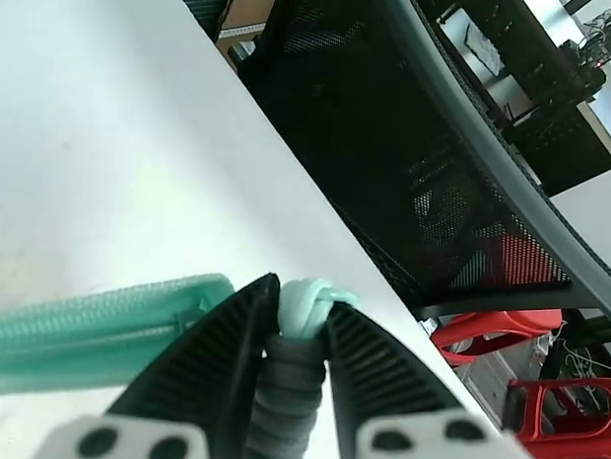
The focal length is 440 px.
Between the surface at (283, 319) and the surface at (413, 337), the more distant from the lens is the surface at (413, 337).
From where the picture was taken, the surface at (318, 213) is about 18.2 inches away.
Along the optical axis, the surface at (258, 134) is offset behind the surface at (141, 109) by 2.7 inches.
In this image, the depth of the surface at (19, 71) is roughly 13.3 inches.
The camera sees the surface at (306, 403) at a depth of 4.8 inches.
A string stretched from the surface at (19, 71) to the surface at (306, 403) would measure 13.6 inches.
